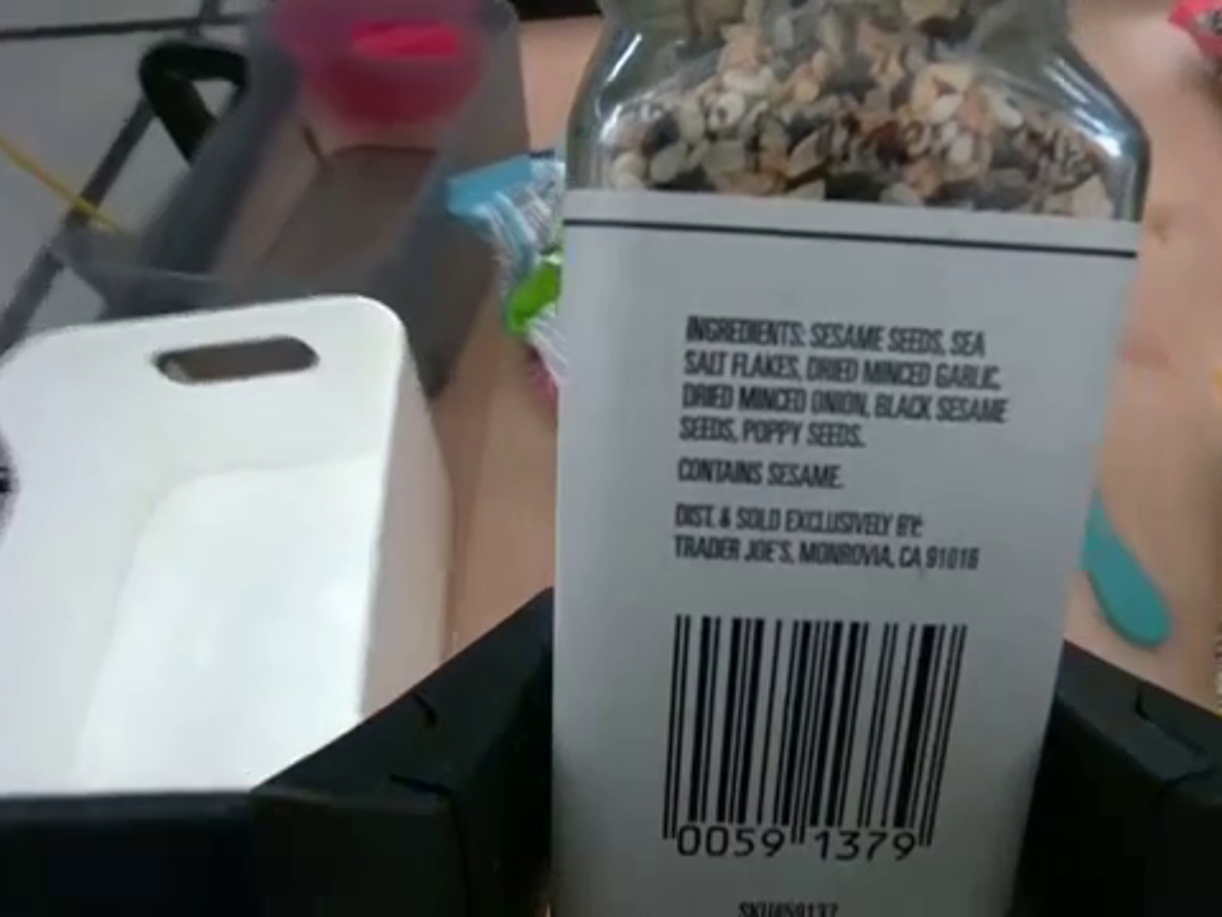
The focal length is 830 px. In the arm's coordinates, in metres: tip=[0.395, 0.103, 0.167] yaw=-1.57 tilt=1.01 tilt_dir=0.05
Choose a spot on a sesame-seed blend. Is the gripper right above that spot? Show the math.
Sesame-seed blend: at (846, 459)
Going straight down, the gripper lands at: (739, 611)
Error right in the image: about 0.009 m
Error up in the image: about -0.013 m, after correcting for the viewing angle (in raw pixels, the point is above the landing spot)
Image right, in the arm's axes = (cos(yaw), sin(yaw)) = (cos(-1.57), sin(-1.57)) = (0.001, -1.000)
Image up, in the arm's axes = (-sin(yaw), cos(yaw)) = (1.000, 0.001)
Move = error right * image right + error up * image up = 0.009 * (0.001, -1.000) + (-0.013) * (1.000, 0.001) = (-0.013, -0.009) m
Target = tip + move = (0.395, 0.103) + (-0.013, -0.009) = (0.382, 0.094) m
Distance to move = sqrt((-0.013)^2 + (-0.009)^2) = 0.016 m
Lined up (within 0.02 m)? 0.016 < 0.02, so yes
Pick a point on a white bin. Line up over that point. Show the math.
White bin: at (199, 599)
Going straight down, the gripper lands at: (739, 611)
Error right in the image: about -0.196 m
Error up in the image: about 0.096 m
Image right, in the arm's axes = (cos(yaw), sin(yaw)) = (cos(-1.57), sin(-1.57)) = (0.001, -1.000)
Image up, in the arm's axes = (-sin(yaw), cos(yaw)) = (1.000, 0.001)
Move = error right * image right + error up * image up = -0.196 * (0.001, -1.000) + 0.096 * (1.000, 0.001) = (0.096, 0.196) m
Target = tip + move = (0.395, 0.103) + (0.096, 0.196) = (0.491, 0.299) m
Distance to move = sqrt(0.096^2 + 0.196^2) = 0.218 m
Lined up to begin with (within 0.02 m)? 0.218 >= 0.02, so no
